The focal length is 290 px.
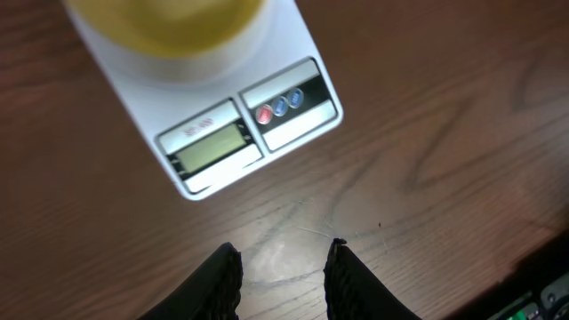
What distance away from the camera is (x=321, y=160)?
26.5cm

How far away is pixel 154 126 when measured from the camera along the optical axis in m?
0.217

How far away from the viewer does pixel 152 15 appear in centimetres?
19.2

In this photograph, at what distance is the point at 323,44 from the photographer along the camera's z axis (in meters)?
0.254

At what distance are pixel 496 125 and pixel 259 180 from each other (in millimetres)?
246

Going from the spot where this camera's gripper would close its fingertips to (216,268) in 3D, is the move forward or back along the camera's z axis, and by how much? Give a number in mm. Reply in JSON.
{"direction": "back", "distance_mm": 20}

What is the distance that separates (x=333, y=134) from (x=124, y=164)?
18.0cm

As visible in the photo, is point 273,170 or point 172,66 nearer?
point 172,66

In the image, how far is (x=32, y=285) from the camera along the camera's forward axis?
0.235 metres

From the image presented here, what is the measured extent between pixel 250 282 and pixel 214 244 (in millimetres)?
49

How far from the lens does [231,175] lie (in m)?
0.237

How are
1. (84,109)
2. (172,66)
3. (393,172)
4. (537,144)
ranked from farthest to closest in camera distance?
(537,144) → (393,172) → (84,109) → (172,66)

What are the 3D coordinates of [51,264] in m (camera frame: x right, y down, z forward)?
(-0.195, 0.086, 0.236)

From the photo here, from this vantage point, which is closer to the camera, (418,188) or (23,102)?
(23,102)

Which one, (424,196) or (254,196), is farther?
(424,196)

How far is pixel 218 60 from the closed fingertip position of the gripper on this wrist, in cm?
16.0

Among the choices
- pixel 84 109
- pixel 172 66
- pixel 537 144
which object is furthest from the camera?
pixel 537 144

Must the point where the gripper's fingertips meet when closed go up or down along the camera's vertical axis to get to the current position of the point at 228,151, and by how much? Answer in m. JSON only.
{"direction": "up", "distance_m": 0.041}

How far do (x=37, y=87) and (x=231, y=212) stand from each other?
180 mm

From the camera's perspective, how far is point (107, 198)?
0.238m

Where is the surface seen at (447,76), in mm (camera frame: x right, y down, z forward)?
(155, -80, 276)

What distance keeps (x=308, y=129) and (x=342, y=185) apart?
0.066 metres

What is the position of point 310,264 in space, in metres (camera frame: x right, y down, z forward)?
(0.023, 0.099, 0.274)

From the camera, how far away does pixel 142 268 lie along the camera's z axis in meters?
0.248

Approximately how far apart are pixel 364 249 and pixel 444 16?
0.768ft

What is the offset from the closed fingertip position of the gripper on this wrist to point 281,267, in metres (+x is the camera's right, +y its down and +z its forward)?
(-0.004, 0.066, 0.174)

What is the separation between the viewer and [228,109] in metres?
0.226
